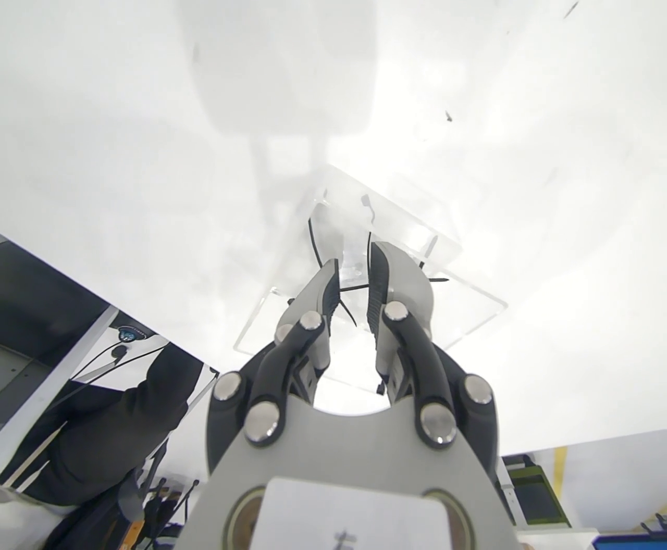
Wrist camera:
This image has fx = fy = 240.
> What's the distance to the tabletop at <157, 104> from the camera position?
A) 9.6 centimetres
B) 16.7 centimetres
A) 9.6 centimetres
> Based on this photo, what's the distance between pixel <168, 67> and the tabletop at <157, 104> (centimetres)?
1.6 centimetres
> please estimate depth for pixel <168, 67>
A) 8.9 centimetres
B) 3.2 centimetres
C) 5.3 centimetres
A) 8.9 centimetres
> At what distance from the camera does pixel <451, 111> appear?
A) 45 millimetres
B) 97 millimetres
B) 97 millimetres
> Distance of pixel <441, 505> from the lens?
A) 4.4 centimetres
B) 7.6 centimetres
A) 4.4 centimetres
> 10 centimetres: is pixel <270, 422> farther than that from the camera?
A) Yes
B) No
B) No
